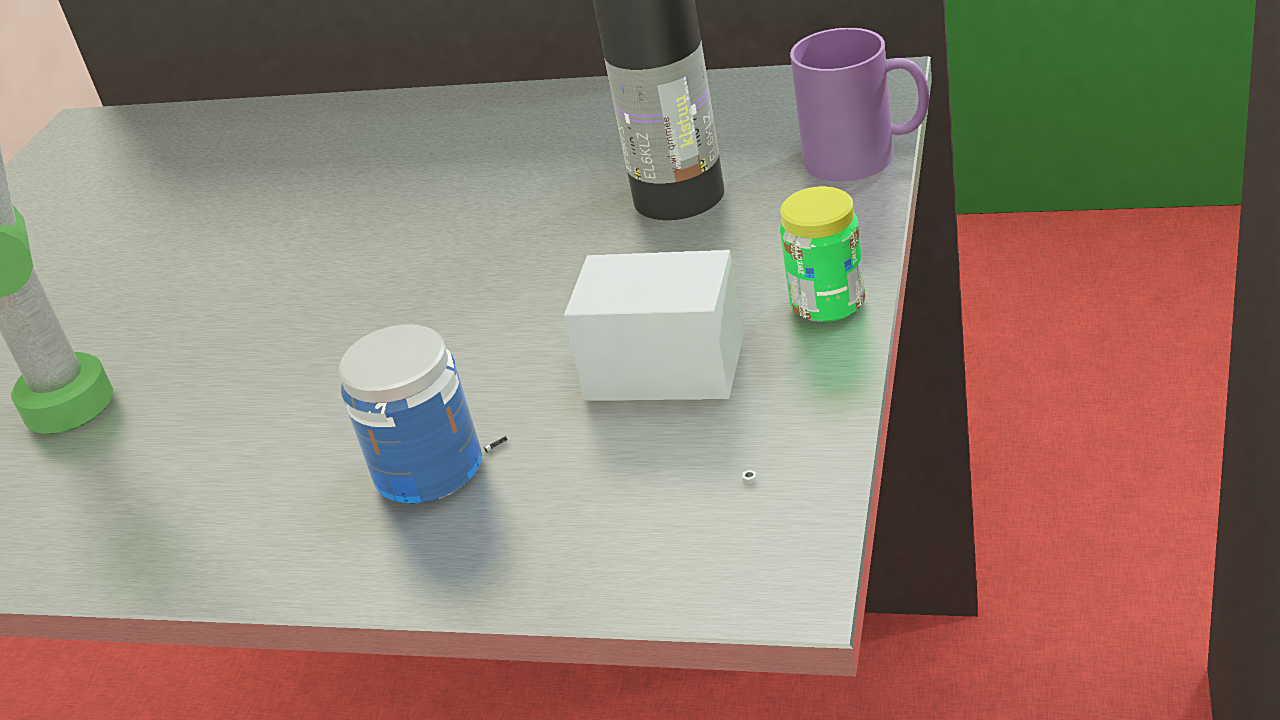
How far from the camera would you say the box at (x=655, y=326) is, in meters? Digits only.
1.16
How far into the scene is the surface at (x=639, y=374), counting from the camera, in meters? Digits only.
1.19
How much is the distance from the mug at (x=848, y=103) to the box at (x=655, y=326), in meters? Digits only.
0.35
